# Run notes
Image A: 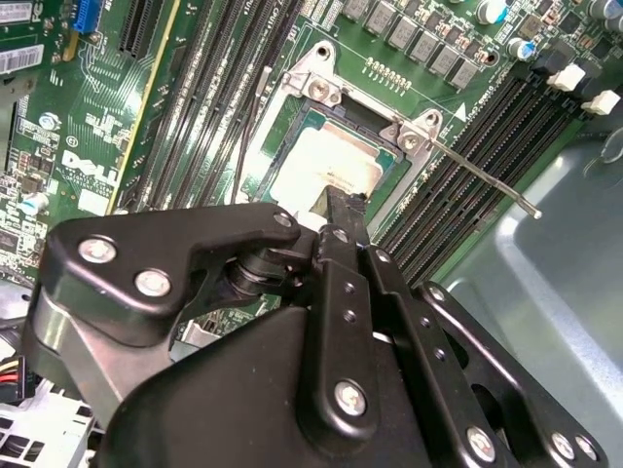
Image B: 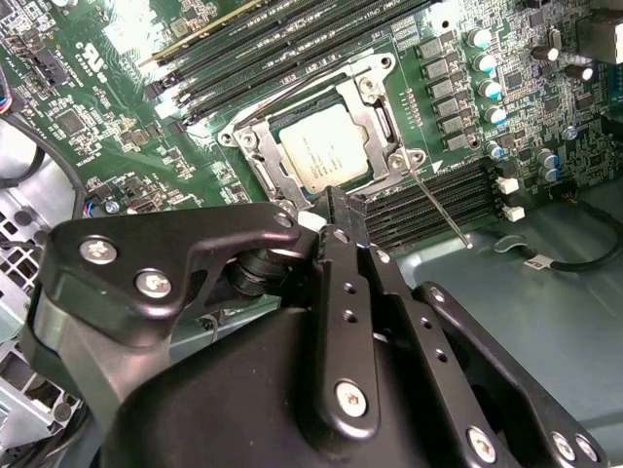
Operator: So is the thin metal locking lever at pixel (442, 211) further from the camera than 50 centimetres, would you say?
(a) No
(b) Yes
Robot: a
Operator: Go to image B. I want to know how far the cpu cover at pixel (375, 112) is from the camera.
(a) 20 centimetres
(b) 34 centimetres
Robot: a
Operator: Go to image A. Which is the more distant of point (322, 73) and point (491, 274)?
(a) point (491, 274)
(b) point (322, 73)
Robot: a
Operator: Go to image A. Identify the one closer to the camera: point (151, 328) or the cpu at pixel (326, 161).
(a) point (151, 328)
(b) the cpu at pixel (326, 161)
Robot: a
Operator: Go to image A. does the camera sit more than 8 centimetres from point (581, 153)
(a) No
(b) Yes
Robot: b
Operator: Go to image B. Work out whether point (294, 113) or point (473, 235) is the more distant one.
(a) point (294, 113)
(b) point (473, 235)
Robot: b
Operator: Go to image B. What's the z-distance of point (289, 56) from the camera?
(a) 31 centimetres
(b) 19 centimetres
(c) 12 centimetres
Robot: b
